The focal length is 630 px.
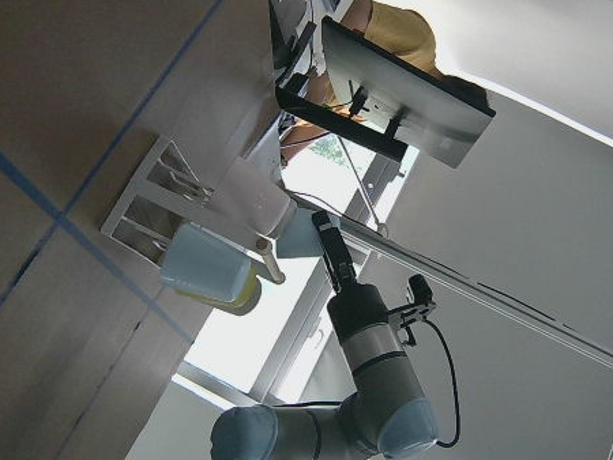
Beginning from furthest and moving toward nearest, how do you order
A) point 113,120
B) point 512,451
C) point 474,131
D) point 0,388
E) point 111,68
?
1. point 512,451
2. point 474,131
3. point 0,388
4. point 113,120
5. point 111,68

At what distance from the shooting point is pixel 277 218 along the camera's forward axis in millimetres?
759

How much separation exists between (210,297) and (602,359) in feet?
3.357

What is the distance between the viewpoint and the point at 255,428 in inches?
28.42

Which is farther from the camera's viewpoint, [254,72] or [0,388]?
[254,72]

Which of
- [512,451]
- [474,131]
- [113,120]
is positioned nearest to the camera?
[113,120]

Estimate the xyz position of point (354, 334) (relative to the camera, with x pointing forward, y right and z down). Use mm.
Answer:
(832, 64, 137)

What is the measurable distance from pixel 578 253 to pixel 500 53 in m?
0.921

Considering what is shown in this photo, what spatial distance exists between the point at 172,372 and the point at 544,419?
1.708 meters

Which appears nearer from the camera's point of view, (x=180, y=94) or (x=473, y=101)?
(x=180, y=94)

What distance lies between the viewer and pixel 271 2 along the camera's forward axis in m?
0.964

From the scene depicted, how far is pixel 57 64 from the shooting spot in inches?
20.21

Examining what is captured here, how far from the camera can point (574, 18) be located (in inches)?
87.99

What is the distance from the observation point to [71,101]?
1.821 ft

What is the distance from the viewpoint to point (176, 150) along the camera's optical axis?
0.782m

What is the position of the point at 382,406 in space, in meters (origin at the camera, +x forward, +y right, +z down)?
(0.768, 0.092, 0.213)

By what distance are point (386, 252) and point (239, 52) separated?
0.720 m

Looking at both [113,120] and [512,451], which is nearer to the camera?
[113,120]

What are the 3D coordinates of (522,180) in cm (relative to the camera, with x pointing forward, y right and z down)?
(277.1, 96.2, -22.1)

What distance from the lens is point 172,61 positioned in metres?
0.689

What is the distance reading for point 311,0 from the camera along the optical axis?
1350mm

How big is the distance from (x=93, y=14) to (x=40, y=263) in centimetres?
25.4

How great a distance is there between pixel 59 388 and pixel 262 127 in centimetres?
52.1
